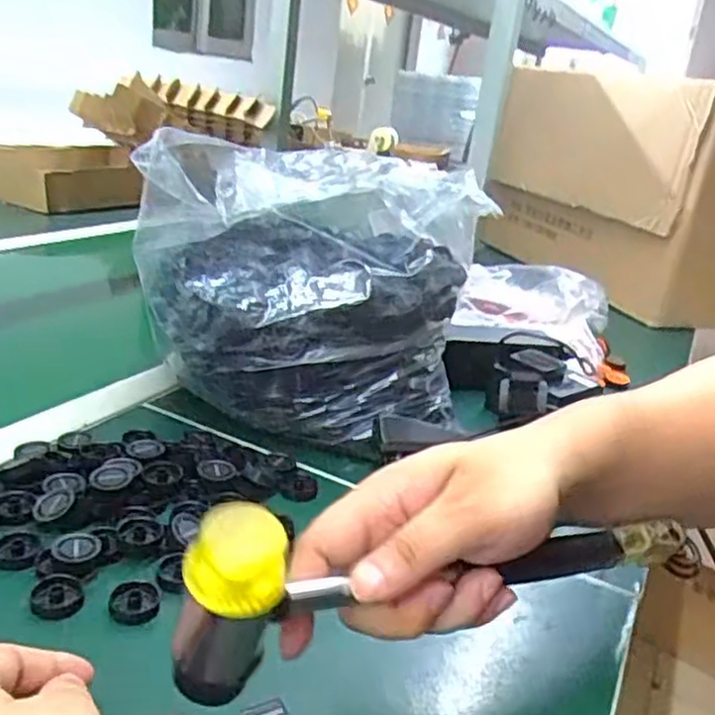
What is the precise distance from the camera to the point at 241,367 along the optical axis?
20.49 inches

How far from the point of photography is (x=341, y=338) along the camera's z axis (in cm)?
51.7

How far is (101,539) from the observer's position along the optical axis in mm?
409

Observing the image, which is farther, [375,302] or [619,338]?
[619,338]

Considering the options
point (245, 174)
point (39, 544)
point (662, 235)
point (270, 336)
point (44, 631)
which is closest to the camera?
point (44, 631)

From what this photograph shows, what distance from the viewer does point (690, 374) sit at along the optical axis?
1.371 ft

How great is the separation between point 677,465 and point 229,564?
243 mm

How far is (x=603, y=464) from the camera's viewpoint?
0.34 m

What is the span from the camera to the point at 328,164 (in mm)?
615

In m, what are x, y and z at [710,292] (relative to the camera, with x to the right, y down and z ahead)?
(0.505, -0.093, 1.048)

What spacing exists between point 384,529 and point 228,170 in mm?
353

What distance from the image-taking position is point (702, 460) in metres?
0.38

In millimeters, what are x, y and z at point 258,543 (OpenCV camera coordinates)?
(-34, 64, 253)

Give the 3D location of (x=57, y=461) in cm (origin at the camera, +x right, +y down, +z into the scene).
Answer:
(-19.5, 6.8, 47.6)

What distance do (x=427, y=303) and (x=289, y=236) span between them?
13.9 centimetres

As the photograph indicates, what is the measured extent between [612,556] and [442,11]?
5.609ft

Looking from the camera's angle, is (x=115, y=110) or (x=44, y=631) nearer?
(x=44, y=631)

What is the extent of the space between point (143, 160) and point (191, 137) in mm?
56

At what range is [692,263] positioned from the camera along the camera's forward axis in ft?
3.34

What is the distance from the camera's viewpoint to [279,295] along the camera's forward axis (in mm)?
506

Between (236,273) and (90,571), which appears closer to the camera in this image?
(90,571)

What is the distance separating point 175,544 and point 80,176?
2.944ft

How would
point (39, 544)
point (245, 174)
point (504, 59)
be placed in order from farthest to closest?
point (504, 59) > point (245, 174) > point (39, 544)
